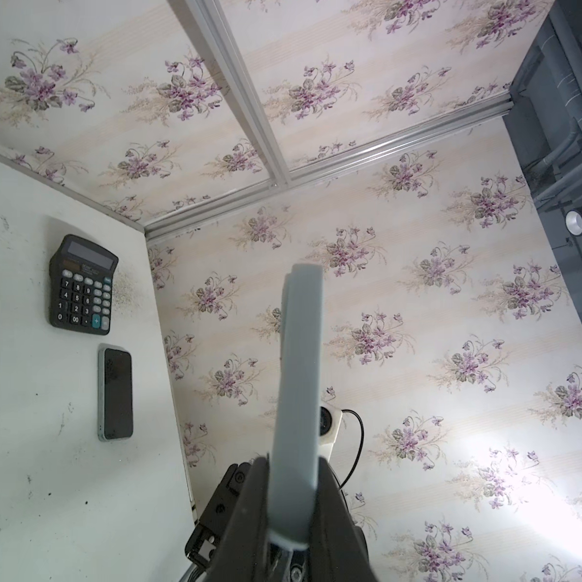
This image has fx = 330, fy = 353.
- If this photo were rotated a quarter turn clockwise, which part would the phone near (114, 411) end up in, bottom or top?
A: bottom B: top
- B
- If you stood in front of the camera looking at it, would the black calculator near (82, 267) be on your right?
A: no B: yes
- B
